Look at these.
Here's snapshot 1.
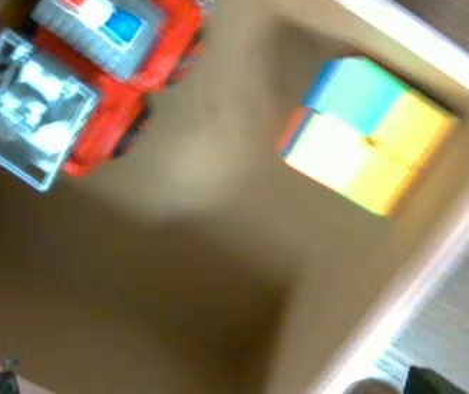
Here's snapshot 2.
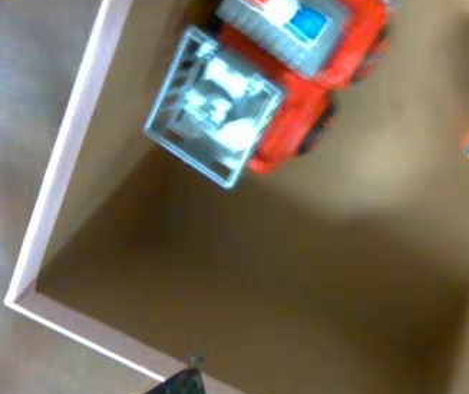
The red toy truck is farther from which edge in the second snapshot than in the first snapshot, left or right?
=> Left
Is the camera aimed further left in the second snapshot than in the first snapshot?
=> Yes
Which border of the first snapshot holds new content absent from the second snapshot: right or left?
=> Right
